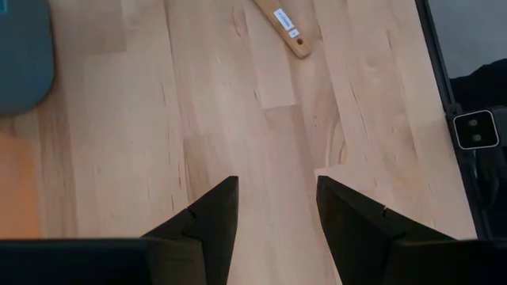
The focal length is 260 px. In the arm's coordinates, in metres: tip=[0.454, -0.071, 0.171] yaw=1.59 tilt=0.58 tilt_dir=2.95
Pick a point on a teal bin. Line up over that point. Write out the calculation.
Teal bin: at (27, 66)
Going straight down, the gripper lands at: (244, 196)
Gap right in the picture ≈ -0.192 m
Gap up in the picture ≈ 0.108 m
Picture right, in the arm's axes = (cos(yaw), sin(yaw)) = (cos(1.59), sin(1.59)) = (-0.019, 1.000)
Picture up, in the arm's axes = (-sin(yaw), cos(yaw)) = (-1.000, -0.019)
Move = gap right × picture right + gap up × picture up = -0.192 × (-0.019, 1.000) + 0.108 × (-1.000, -0.019) = (-0.104, -0.194) m
New position = tip + move = (0.454, -0.071) + (-0.104, -0.194) = (0.350, -0.265) m
Length of the move = √((-0.104)² + (-0.194)²) = 0.220 m
Lined up to begin with (within 0.02 m)? 0.220 ≥ 0.02, so no
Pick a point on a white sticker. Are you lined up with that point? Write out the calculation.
White sticker: at (280, 15)
Going straight down, the gripper lands at: (244, 196)
Gap right in the picture ≈ 0.039 m
Gap up in the picture ≈ 0.211 m
Picture right, in the arm's axes = (cos(yaw), sin(yaw)) = (cos(1.59), sin(1.59)) = (-0.019, 1.000)
Picture up, in the arm's axes = (-sin(yaw), cos(yaw)) = (-1.000, -0.019)
Move = gap right × picture right + gap up × picture up = 0.039 × (-0.019, 1.000) + 0.211 × (-1.000, -0.019) = (-0.212, 0.035) m
New position = tip + move = (0.454, -0.071) + (-0.212, 0.035) = (0.242, -0.036) m
Length of the move = √((-0.212)² + 0.035²) = 0.215 m
Lined up (within 0.02 m)? 0.215 ≥ 0.02, so no
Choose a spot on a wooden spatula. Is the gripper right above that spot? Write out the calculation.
Wooden spatula: at (302, 47)
Going straight down, the gripper lands at: (244, 196)
Gap right in the picture ≈ 0.066 m
Gap up in the picture ≈ 0.176 m
Picture right, in the arm's axes = (cos(yaw), sin(yaw)) = (cos(1.59), sin(1.59)) = (-0.019, 1.000)
Picture up, in the arm's axes = (-sin(yaw), cos(yaw)) = (-1.000, -0.019)
Move = gap right × picture right + gap up × picture up = 0.066 × (-0.019, 1.000) + 0.176 × (-1.000, -0.019) = (-0.177, 0.063) m
New position = tip + move = (0.454, -0.071) + (-0.177, 0.063) = (0.277, -0.008) m
Length of the move = √((-0.177)² + 0.063²) = 0.188 m
Lined up (within 0.02 m)? 0.188 ≥ 0.02, so no
